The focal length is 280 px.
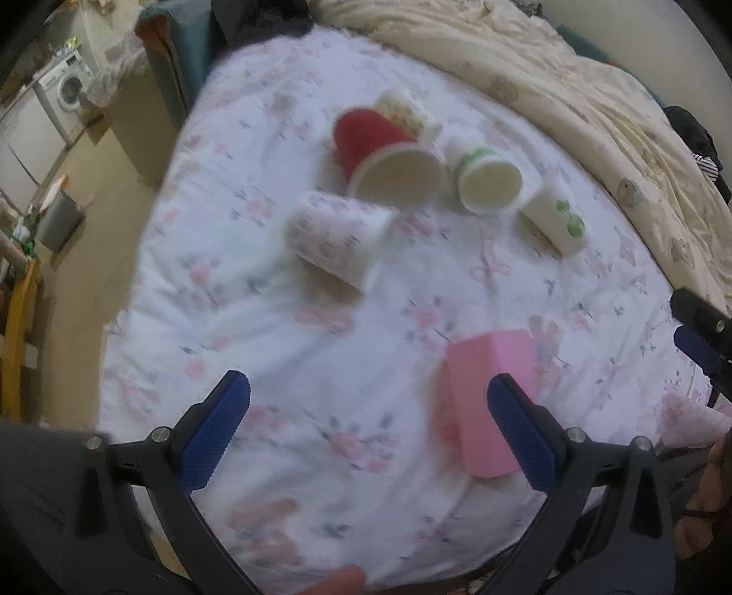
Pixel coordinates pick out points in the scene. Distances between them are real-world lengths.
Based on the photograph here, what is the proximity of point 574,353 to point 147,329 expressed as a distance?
0.400m

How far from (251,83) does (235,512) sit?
1.805 ft

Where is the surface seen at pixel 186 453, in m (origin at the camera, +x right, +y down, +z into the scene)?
(-0.051, 0.046, 0.058)

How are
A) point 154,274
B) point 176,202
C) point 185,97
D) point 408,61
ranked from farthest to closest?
1. point 408,61
2. point 185,97
3. point 176,202
4. point 154,274

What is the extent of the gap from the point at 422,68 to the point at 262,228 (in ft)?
1.608

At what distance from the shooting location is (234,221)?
0.245m

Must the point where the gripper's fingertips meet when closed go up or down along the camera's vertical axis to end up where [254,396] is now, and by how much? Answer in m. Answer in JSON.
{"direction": "down", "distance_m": 0.039}

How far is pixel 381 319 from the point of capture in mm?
226

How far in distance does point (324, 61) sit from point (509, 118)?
358 mm

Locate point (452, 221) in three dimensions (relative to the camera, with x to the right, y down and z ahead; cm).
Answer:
(8.8, -7.5, 27.8)

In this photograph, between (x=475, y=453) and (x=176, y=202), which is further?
(x=176, y=202)

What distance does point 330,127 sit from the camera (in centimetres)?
32.0

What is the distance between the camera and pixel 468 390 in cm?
17.3

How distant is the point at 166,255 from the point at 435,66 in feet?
1.969

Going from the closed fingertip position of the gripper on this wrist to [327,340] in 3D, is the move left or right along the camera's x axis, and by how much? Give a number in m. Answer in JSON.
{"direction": "left", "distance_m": 0.030}

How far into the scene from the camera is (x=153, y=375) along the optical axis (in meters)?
0.164

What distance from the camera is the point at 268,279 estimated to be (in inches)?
8.89

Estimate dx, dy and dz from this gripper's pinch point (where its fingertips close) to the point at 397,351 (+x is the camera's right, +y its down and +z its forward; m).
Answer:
(0.024, 0.010, 0.086)

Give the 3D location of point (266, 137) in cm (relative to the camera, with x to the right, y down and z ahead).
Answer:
(-12.7, -19.7, 30.0)

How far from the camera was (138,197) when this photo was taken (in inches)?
32.02

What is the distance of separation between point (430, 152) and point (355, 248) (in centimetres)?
10.7

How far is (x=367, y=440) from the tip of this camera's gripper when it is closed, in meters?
0.086

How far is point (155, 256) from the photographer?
0.685ft

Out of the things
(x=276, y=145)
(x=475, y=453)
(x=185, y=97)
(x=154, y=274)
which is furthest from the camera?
(x=185, y=97)

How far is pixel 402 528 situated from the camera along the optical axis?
5.74 inches

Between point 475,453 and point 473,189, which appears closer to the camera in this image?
point 475,453

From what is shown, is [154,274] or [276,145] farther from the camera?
[276,145]
